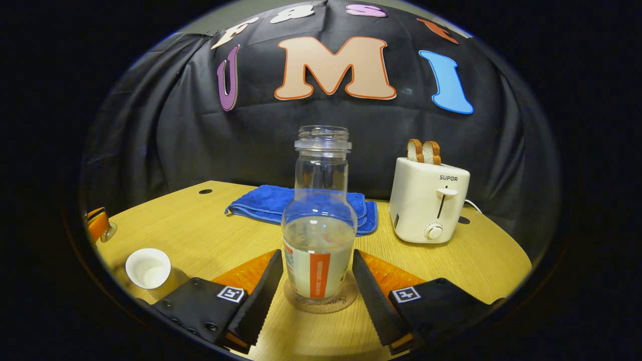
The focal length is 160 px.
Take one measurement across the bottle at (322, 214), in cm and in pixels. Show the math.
Actual size ≈ 5.0 cm
Edges: (283, 214), (355, 214)
Apparent size = 355 - 283 = 72 px
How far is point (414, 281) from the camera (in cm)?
7.9
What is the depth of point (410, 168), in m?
0.238
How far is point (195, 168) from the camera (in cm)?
61.6
